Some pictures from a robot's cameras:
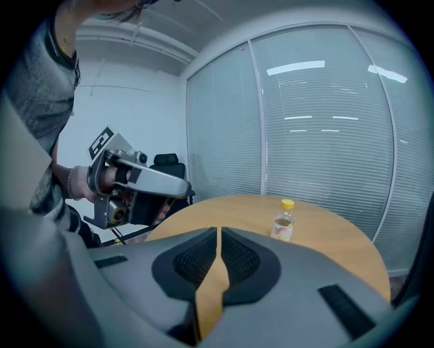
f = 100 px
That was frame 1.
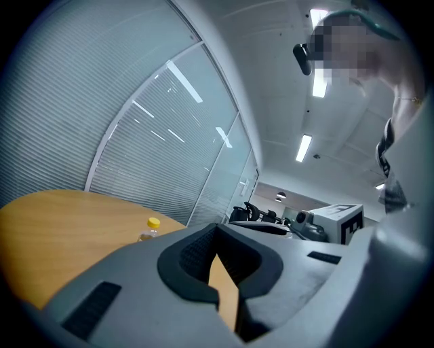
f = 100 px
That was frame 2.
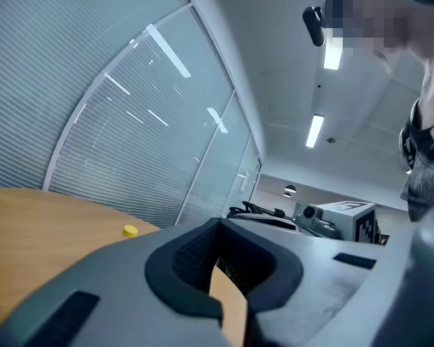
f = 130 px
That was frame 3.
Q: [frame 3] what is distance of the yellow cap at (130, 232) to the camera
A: 30.6 centimeters.
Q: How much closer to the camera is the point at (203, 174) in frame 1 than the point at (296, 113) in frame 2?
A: 53.1 centimeters.
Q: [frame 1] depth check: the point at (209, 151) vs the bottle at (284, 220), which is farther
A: The point at (209, 151).
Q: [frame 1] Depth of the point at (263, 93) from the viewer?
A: 70.9 centimeters.
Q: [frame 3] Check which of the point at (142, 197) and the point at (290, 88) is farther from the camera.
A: The point at (290, 88).
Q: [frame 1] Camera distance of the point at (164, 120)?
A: 138.4 centimeters.
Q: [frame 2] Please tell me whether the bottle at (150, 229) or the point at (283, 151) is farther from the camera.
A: The point at (283, 151).
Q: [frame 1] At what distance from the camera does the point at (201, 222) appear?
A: 48.8 centimeters.
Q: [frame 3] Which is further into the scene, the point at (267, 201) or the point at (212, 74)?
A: The point at (267, 201).
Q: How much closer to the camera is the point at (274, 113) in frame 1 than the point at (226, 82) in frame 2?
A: 36.8 centimeters.
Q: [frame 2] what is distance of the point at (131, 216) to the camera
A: 48.3 centimeters.
